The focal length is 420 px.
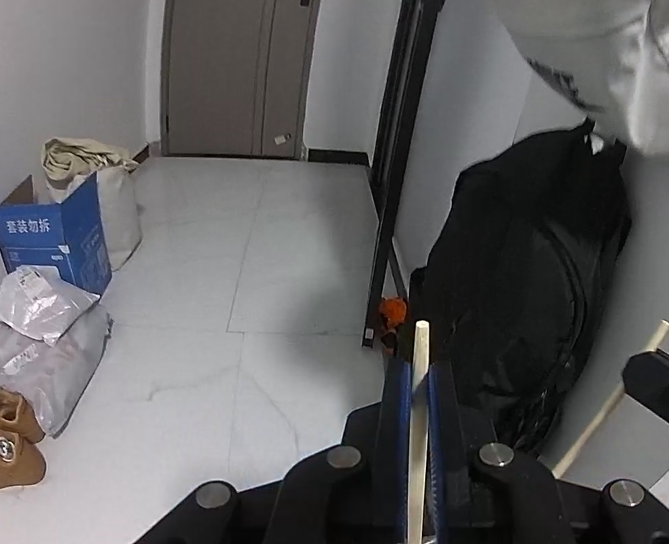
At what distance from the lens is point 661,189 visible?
0.987ft

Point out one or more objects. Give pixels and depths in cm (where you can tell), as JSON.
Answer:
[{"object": "black bag", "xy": [524, 299], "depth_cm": 34.3}, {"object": "white tote bag", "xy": [633, 27], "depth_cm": 17.1}, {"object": "blue box", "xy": [53, 231]}, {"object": "pale wooden chopstick", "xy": [416, 462]}]

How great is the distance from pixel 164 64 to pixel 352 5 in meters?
1.060

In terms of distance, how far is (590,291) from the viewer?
1.052ft

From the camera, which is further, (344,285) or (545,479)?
(344,285)

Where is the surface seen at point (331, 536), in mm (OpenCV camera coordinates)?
(-3, 48, 65)

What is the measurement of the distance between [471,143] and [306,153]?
164.6cm

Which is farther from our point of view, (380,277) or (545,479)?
(380,277)

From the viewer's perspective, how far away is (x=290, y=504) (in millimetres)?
70

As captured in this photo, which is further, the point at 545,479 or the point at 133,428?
the point at 133,428

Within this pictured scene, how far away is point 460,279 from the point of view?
1.496 ft

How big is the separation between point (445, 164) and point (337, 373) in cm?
60.1

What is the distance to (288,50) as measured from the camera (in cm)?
200.8

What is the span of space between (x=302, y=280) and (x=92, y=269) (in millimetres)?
701

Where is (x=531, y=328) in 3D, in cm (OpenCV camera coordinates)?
(17.3, 5.1, 34.0)

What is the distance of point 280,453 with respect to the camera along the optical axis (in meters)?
0.867

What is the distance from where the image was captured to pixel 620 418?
0.346 meters

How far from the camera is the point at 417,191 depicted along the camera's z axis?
1.229 meters
